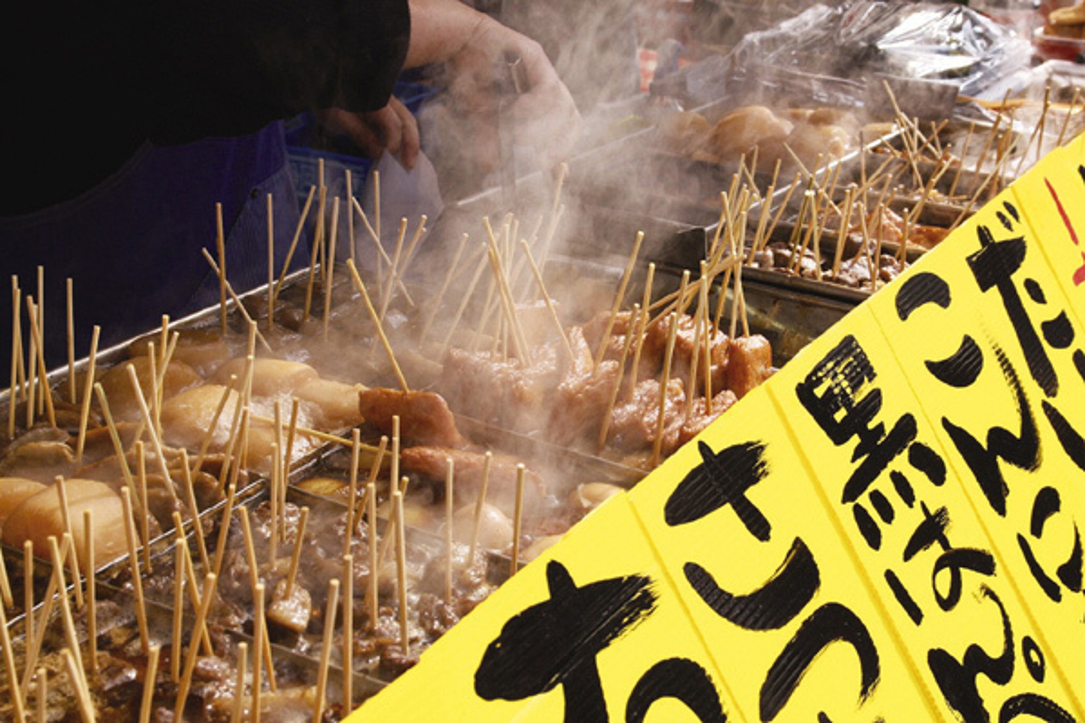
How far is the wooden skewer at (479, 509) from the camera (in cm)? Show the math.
Edge pixels: (488, 451), (471, 566)
Real span: about 6.4 cm
Span in the image = sqrt((488 - 471)^2 + (566 - 451)^2) = 116 px
Focal length: about 1920 px
Depth = focal length * real span / span in the image = 1920 * 6.4 / 116 = 105.9 cm
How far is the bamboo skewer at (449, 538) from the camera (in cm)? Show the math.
Edge pixels: (449, 457), (447, 603)
Real span: about 7.7 cm
Span in the image = sqrt((449 - 447)^2 + (603 - 457)^2) = 146 px
Depth = focal length * real span / span in the image = 1920 * 7.7 / 146 = 101.3 cm
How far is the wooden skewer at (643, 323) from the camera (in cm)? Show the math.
Edge pixels: (653, 263), (630, 400)
Real span: about 8.7 cm
Span in the image = sqrt((653 - 630)^2 + (400 - 263)^2) = 139 px
Depth = focal length * real span / span in the image = 1920 * 8.7 / 139 = 120.2 cm
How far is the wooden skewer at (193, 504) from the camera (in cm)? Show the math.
Edge pixels: (182, 450), (205, 571)
Real span: about 6.4 cm
Span in the image = sqrt((205 - 182)^2 + (571 - 450)^2) = 123 px
Depth = focal length * real span / span in the image = 1920 * 6.4 / 123 = 99.9 cm
